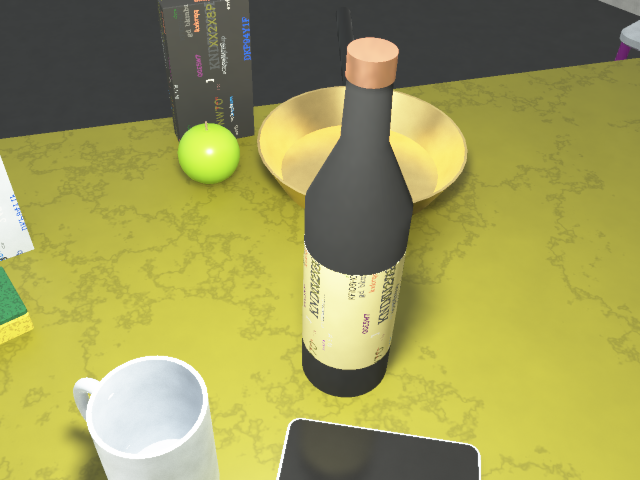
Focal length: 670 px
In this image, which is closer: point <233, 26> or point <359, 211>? point <359, 211>
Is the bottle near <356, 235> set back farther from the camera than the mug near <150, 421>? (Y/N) N
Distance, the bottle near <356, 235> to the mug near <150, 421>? about 22 cm
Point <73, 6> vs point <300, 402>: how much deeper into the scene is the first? about 227 cm
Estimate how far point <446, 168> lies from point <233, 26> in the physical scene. about 29 cm
